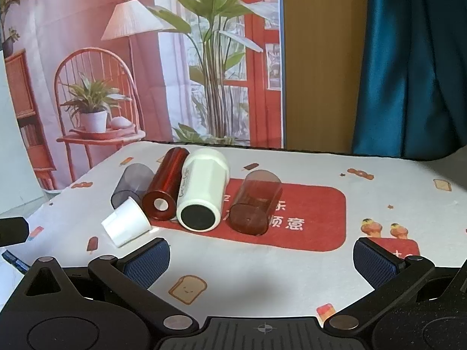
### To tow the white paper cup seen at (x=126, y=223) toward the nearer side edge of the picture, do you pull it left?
yes

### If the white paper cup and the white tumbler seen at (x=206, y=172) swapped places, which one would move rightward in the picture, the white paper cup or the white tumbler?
the white paper cup

